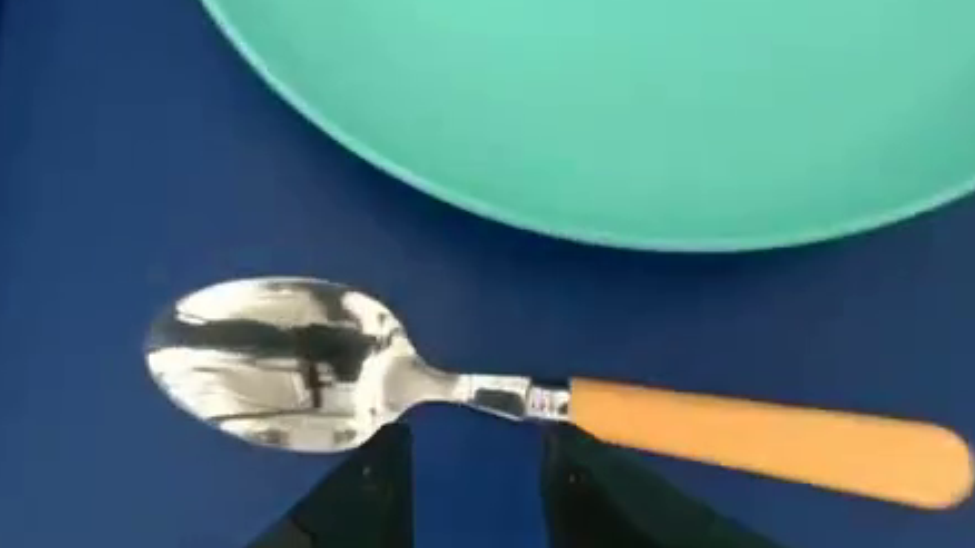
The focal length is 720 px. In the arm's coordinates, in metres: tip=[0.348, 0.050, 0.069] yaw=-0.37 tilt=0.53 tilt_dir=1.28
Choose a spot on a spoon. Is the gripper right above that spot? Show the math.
Spoon: pixel (550, 399)
Where the gripper would land: (478, 463)
Gap right in the image: about 0.018 m
Gap up in the image: about 0.015 m
Image right, in the arm's axes = (cos(yaw), sin(yaw)) = (cos(-0.37), sin(-0.37)) = (0.932, -0.362)
Image up, in the arm's axes = (-sin(yaw), cos(yaw)) = (0.362, 0.932)
Move = gap right * image right + gap up * image up = 0.018 * (0.932, -0.362) + 0.015 * (0.362, 0.932) = (0.022, 0.007) m
Target = tip + move = (0.348, 0.050) + (0.022, 0.007) = (0.370, 0.057) m
Distance to move = sqrt(0.022^2 + 0.007^2) = 0.023 m
Lined up (within 0.02 m)? 0.023 >= 0.02, so no
